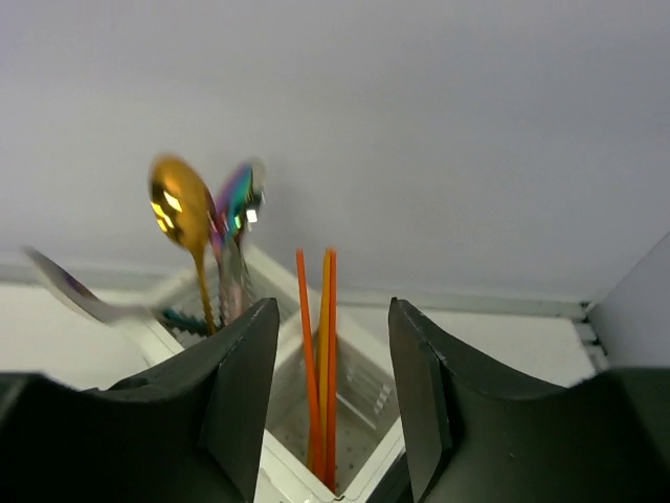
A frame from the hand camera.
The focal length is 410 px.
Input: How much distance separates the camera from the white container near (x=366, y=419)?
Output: 311mm
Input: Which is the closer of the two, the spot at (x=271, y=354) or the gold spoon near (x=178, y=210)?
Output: the spot at (x=271, y=354)
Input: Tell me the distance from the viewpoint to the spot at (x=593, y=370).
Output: 424mm
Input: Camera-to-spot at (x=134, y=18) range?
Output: 269mm
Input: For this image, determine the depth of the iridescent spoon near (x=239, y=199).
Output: 294mm
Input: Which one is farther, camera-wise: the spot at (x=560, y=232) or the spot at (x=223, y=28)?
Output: the spot at (x=560, y=232)
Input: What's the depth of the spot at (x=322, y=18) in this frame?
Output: 270mm
